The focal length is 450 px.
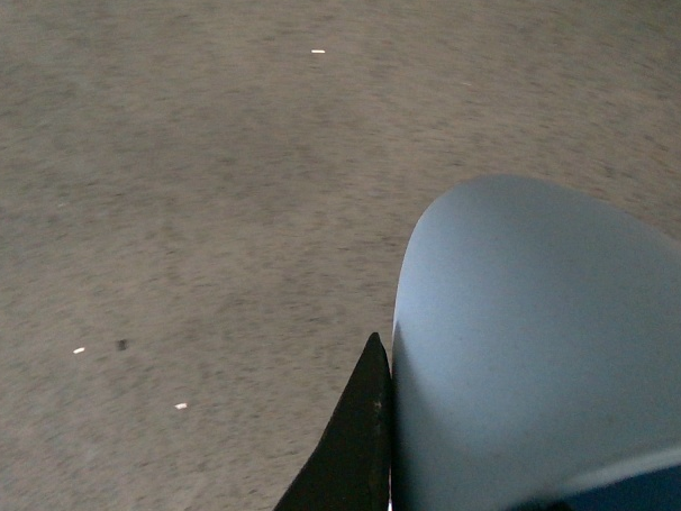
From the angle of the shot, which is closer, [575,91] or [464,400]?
[464,400]

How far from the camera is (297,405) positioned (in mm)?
291

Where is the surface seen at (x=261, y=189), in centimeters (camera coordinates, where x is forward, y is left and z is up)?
(29.8, 5.2, 4.4)

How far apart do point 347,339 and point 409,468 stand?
0.714 ft

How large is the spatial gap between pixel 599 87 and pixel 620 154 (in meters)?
0.043

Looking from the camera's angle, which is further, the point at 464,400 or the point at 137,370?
the point at 137,370

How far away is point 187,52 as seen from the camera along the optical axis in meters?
0.308

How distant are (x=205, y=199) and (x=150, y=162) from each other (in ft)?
0.158

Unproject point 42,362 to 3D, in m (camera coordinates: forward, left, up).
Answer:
(0.315, 0.210, -0.075)

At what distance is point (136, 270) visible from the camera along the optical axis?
12.11 inches

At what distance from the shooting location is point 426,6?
0.287m

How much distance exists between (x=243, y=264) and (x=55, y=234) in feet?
0.458

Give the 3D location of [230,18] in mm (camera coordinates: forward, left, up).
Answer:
(304, 74, 161)

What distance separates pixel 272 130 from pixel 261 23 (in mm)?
75

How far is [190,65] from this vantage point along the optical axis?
30.7cm

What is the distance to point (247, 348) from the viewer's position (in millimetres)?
296

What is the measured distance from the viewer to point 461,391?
0.071 metres

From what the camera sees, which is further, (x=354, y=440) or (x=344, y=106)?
(x=344, y=106)

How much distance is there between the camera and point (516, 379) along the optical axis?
0.066 meters

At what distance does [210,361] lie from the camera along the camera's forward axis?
0.299 meters

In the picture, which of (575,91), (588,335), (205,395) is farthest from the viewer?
(205,395)

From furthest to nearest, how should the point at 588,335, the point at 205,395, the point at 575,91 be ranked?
the point at 205,395 → the point at 575,91 → the point at 588,335

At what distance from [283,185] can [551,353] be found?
247 millimetres
